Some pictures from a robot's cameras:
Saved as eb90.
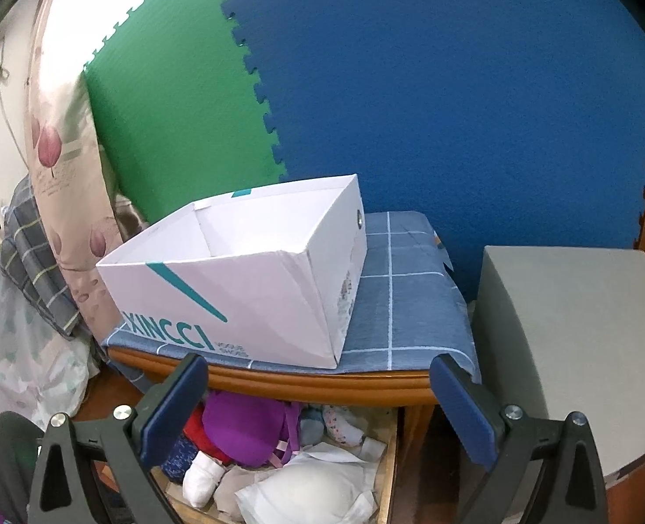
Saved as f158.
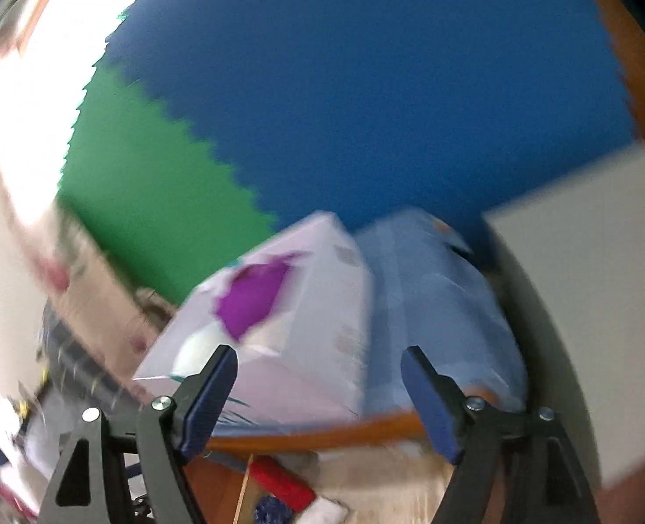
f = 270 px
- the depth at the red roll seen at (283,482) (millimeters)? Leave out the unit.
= 339
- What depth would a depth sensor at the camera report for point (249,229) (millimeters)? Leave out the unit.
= 638
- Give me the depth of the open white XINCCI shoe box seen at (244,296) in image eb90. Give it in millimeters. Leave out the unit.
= 194
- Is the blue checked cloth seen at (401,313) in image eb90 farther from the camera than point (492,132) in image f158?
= No.
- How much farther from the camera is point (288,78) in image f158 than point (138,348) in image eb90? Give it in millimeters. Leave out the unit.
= 129
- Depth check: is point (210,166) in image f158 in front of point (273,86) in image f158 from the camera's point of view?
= No.
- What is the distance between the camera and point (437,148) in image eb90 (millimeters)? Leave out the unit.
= 461
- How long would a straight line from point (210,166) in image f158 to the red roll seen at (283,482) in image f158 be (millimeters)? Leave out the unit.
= 650
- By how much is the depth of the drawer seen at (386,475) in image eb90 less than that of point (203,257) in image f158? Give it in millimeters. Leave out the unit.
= 467
